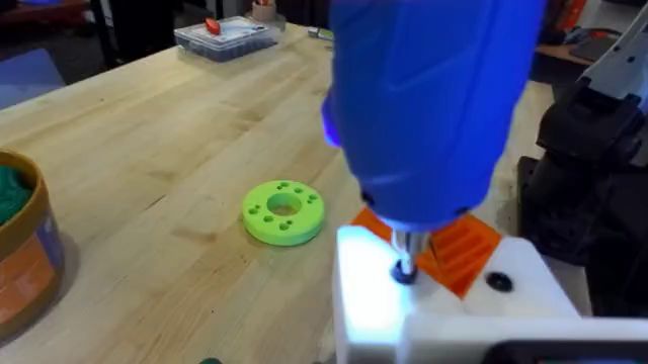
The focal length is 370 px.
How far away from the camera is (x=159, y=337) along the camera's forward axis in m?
0.288

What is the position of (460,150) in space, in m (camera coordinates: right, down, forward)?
(0.030, -0.008, 0.080)

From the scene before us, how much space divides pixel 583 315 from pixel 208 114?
20.95 inches

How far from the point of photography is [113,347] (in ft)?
0.916

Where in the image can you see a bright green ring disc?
(284, 211)

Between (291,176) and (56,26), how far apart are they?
12.117ft

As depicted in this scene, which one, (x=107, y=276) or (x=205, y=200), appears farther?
(x=205, y=200)

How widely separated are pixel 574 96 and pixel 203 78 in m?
0.573

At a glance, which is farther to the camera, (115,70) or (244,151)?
(115,70)

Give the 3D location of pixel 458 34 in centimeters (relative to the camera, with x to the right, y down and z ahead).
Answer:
(2.5, -2.8, 6.8)

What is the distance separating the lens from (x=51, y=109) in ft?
1.765

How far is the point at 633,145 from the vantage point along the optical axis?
35.5cm

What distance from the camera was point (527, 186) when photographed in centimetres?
46.8

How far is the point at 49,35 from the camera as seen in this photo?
9.792 feet

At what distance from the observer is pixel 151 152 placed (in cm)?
48.0

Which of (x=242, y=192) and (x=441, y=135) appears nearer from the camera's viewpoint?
(x=441, y=135)

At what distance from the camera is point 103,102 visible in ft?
1.868

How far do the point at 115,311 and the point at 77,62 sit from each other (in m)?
3.012

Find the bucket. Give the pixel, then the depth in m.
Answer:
(25,263), 0.256 m
